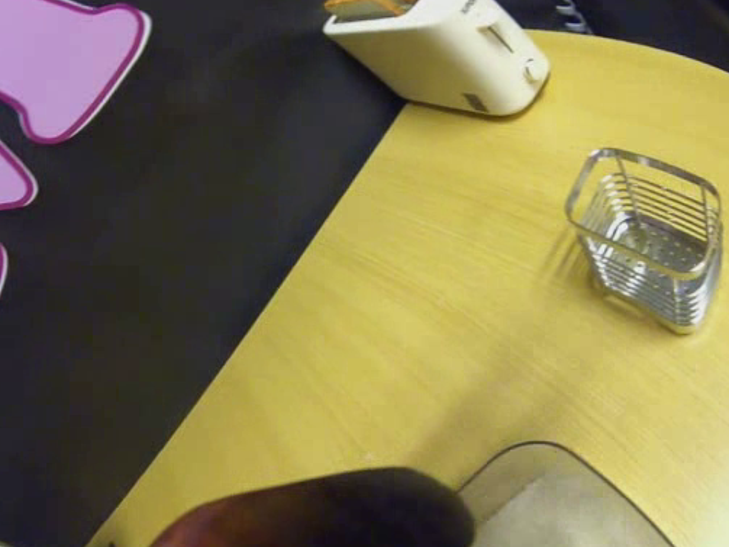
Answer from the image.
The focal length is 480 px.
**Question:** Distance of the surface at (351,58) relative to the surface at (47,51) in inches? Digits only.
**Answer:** 14.3

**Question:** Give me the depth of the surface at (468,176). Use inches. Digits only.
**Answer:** 20.2

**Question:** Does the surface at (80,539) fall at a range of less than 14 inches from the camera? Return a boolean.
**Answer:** false

